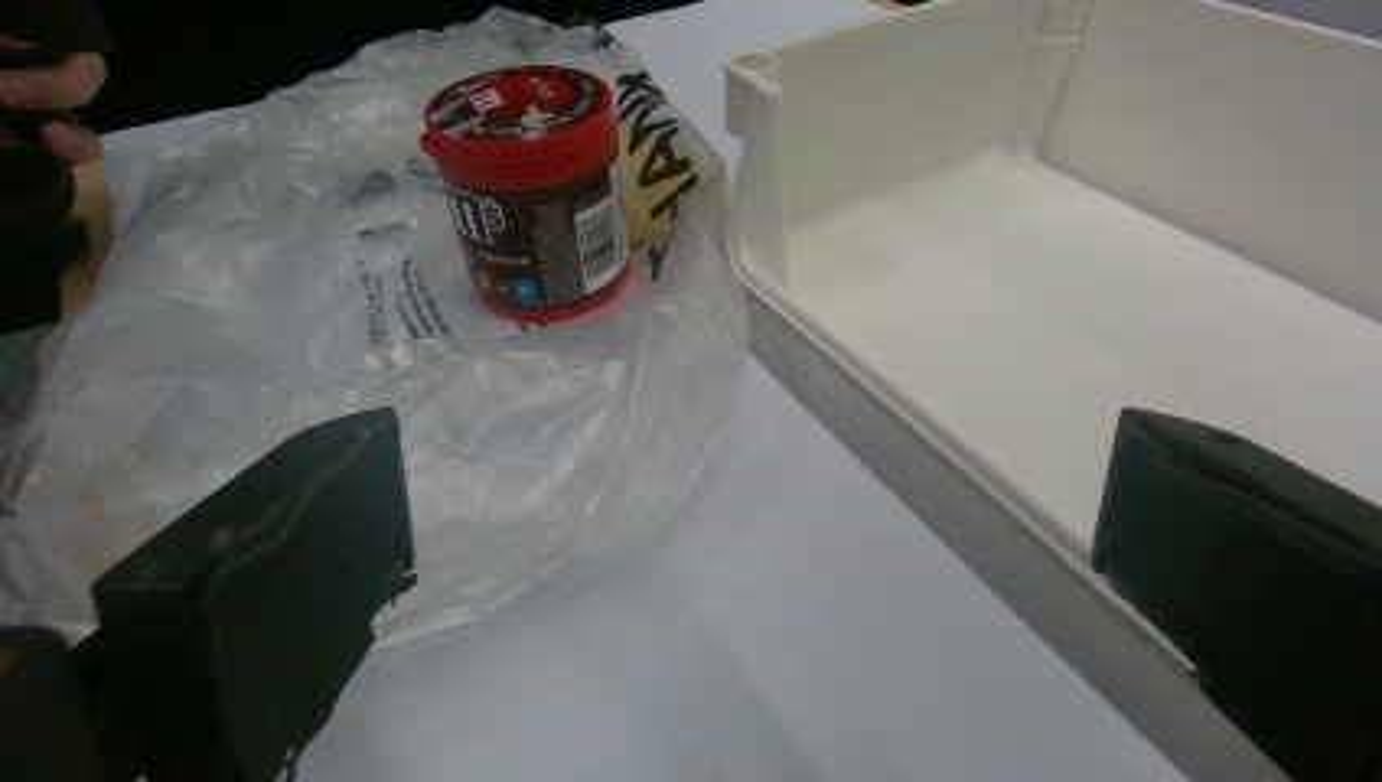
What gripper opening do I need for the jar seen at 529,184 in centimetres? Just the number.

5.7

What would the jar seen at 529,184 measure tip to tip in centimetres? Just the number.

8.8

Of the two, the bin seen at 1057,311 and the jar seen at 529,184, which one is farther back?

bin

